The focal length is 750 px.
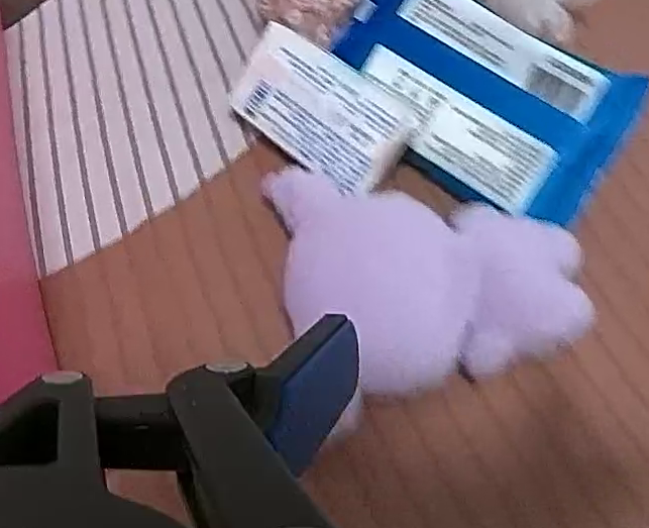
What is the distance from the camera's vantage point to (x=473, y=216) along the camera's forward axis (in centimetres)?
25.4

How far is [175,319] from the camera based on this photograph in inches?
10.57

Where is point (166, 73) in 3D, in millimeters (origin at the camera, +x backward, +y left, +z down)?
(-347, 78, -87)

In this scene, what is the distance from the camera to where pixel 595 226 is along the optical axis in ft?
0.932

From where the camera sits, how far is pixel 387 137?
27.6cm

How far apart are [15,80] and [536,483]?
0.976 ft

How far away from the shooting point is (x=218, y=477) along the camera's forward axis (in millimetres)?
79

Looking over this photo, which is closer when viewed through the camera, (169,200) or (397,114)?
(397,114)

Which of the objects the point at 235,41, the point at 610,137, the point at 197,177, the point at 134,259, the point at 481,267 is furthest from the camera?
the point at 235,41

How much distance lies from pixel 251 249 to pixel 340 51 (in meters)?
0.093

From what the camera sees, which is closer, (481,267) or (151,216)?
(481,267)

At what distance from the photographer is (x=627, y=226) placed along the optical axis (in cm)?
28.3

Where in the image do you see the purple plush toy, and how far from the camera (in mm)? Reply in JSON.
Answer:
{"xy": [429, 284], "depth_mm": 234}

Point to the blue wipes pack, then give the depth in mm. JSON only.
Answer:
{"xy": [498, 96], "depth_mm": 281}

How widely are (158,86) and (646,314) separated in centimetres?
23.5

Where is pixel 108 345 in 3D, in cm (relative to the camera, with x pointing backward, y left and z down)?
(-26.3, 7.8, 3.0)

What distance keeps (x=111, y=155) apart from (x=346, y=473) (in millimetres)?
170

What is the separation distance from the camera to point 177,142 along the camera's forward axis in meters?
0.319

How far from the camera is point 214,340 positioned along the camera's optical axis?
10.33 inches
